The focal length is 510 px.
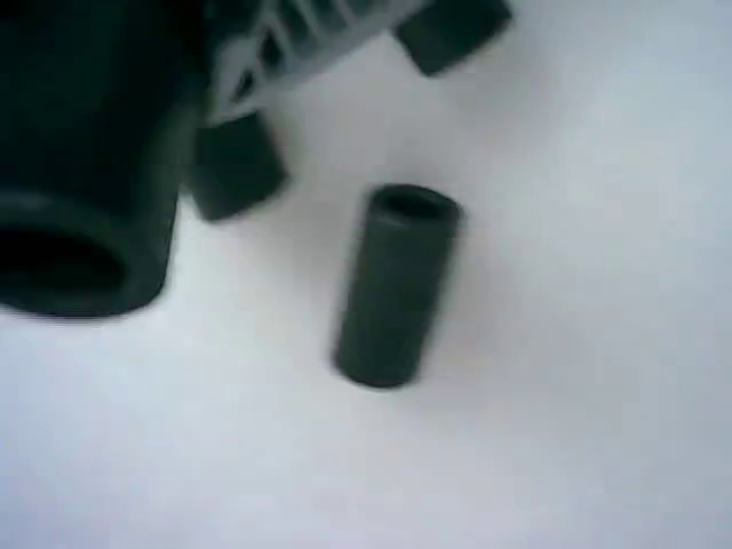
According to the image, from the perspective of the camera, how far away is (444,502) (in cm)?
20.2

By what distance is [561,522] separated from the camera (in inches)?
8.18

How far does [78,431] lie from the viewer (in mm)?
186

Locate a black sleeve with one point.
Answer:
(394, 287)
